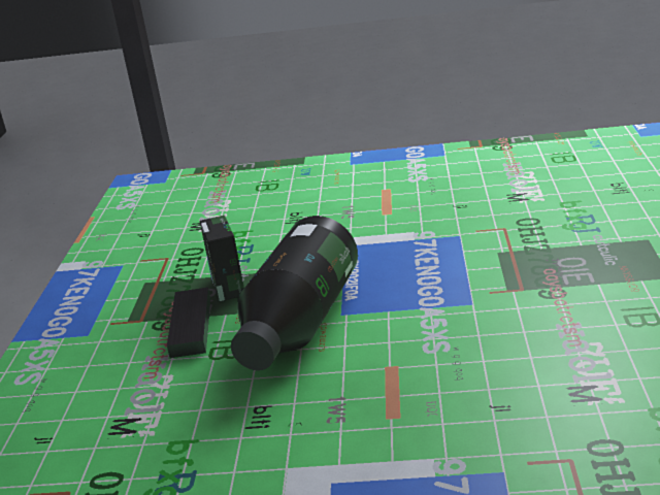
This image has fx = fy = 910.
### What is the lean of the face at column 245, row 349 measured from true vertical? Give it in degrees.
0

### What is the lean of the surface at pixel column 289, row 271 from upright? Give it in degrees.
73

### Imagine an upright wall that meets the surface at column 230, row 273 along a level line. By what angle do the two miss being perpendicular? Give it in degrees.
90

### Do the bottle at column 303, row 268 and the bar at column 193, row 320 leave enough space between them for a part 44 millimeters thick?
No

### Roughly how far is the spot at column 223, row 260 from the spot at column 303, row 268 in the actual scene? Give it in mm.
93

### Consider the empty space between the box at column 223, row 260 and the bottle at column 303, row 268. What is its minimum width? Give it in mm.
29

